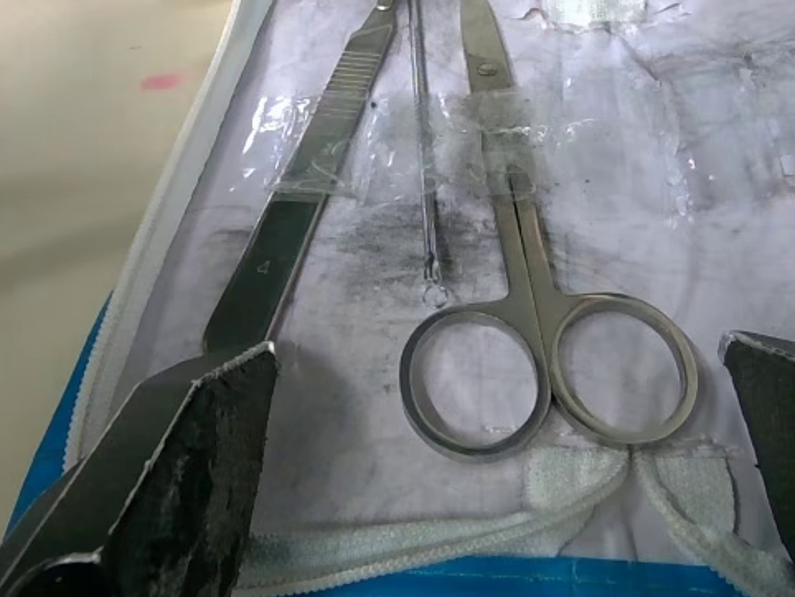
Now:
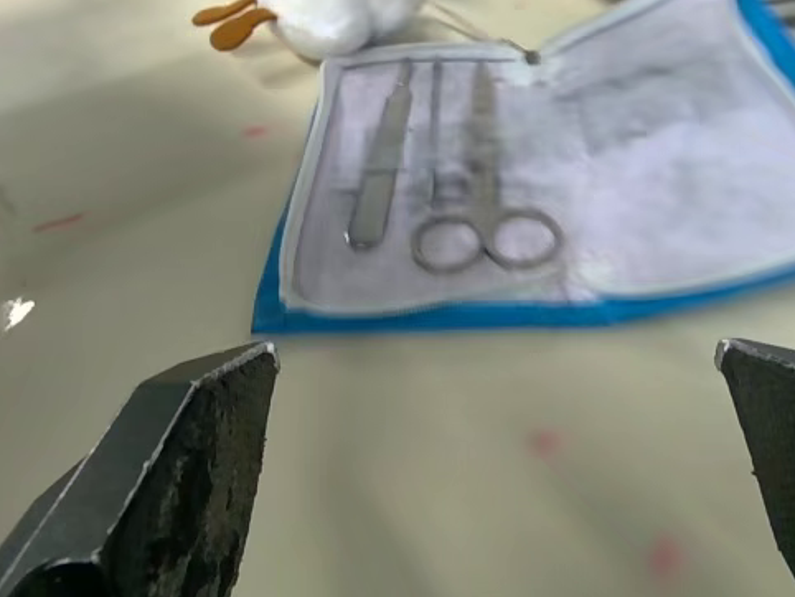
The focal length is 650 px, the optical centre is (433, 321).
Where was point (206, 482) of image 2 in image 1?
on the gripper
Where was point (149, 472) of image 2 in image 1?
on the gripper
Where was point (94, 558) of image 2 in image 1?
on the gripper
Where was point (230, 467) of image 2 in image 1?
on the gripper
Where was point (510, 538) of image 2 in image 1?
out of view
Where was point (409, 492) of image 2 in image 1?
out of view
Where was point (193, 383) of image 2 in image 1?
on the gripper
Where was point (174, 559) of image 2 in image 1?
on the gripper
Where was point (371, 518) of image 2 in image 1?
out of view
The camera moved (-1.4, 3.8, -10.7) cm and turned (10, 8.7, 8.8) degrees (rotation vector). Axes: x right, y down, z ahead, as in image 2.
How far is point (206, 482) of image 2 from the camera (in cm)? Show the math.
Match in image 1: it moves with the camera, so can't triangulate
Depth ≈ 7.1 cm
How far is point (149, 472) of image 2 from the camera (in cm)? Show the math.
Match in image 1: it moves with the camera, so can't triangulate
Depth ≈ 6.1 cm
